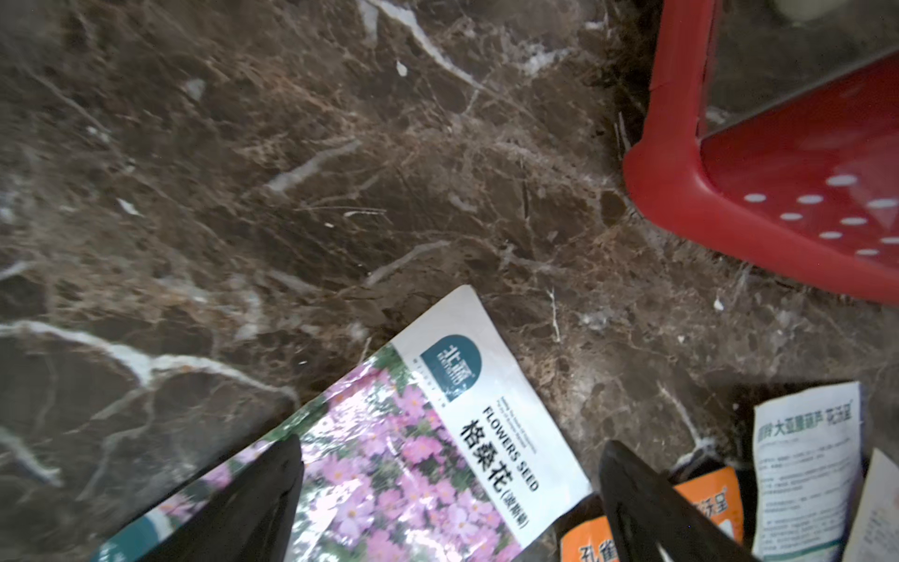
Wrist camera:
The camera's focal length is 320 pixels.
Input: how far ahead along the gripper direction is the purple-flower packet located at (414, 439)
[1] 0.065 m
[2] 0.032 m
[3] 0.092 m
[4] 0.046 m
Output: 2
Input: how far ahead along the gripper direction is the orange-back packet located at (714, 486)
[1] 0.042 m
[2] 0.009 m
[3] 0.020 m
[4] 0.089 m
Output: 1
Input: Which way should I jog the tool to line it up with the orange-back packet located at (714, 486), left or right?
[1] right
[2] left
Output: 1
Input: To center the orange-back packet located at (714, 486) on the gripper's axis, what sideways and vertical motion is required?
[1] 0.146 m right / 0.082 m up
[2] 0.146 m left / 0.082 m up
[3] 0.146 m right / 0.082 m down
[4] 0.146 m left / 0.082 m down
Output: 3
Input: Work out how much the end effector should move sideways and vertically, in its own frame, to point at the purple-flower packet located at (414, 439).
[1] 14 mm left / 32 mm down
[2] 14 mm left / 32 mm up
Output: 1
